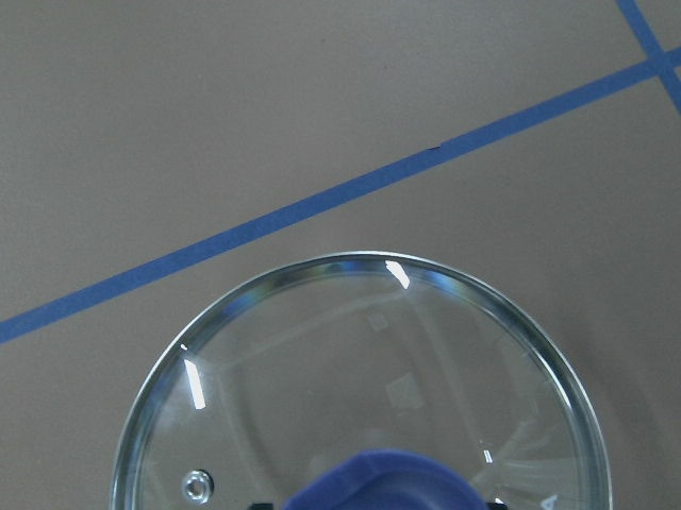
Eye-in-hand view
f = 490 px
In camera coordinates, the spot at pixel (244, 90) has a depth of 261 millimeters.
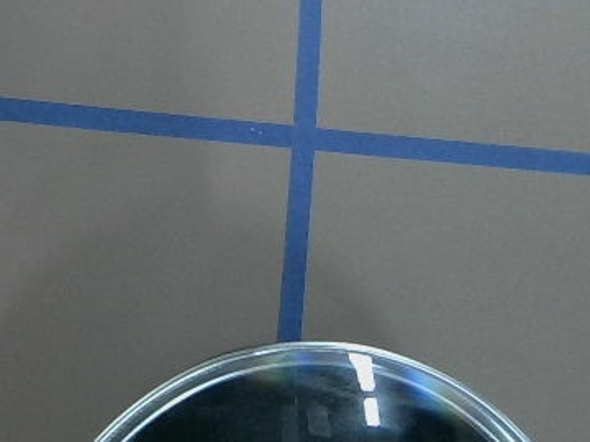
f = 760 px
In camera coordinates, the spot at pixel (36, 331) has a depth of 309 millimeters.
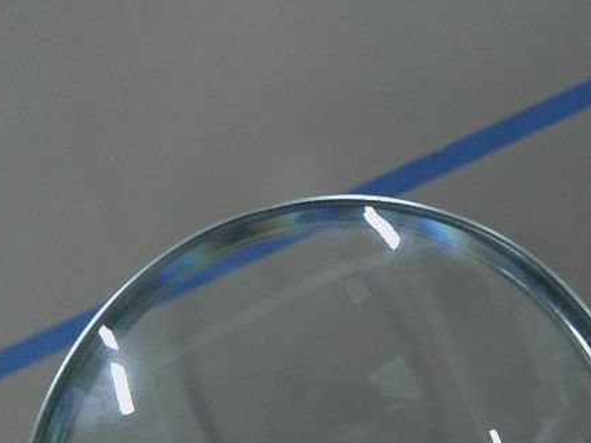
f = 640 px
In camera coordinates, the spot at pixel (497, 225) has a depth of 245 millimeters.
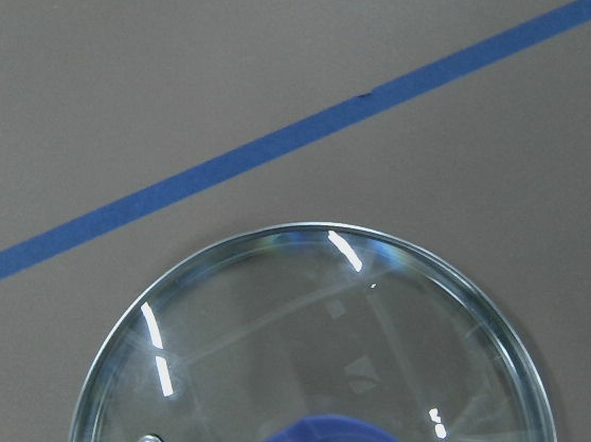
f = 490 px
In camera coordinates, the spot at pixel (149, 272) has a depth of 189 millimeters.
